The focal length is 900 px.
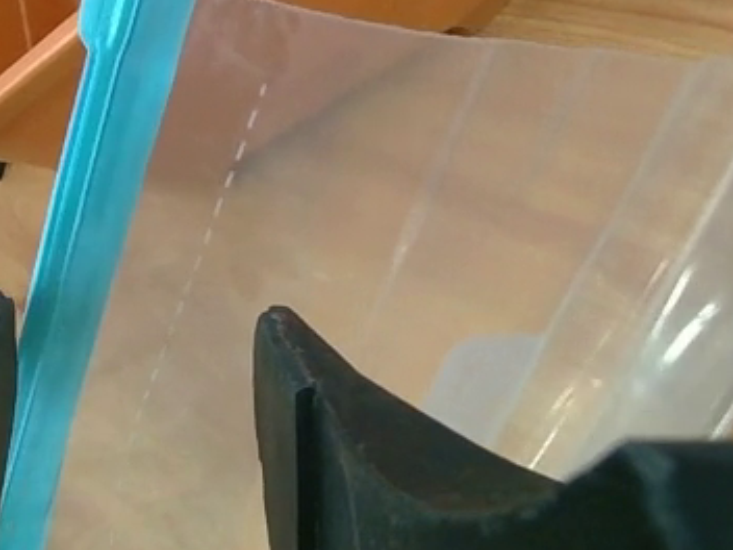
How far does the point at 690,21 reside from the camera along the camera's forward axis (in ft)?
1.132

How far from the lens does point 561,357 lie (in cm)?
34.1

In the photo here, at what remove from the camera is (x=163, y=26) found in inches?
5.49

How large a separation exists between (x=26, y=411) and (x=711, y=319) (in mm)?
240

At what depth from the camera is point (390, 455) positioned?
8.5cm

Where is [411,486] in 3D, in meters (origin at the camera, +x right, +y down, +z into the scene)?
(0.003, 0.017, 0.075)

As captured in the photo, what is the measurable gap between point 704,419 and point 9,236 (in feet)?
1.245

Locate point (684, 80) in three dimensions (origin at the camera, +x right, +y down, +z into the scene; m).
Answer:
(0.108, -0.069, 0.338)

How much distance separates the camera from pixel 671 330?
0.327 m

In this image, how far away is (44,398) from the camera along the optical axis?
155mm

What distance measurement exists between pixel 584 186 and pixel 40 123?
0.195m

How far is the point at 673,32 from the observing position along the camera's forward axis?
1.138ft

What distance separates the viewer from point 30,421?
155mm

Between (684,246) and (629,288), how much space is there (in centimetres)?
2.2

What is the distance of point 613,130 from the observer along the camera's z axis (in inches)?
13.41

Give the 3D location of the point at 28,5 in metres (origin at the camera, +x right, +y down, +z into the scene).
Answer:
(-0.181, -0.146, 0.449)

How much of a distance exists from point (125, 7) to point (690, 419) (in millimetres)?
251

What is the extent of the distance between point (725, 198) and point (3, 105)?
240 millimetres
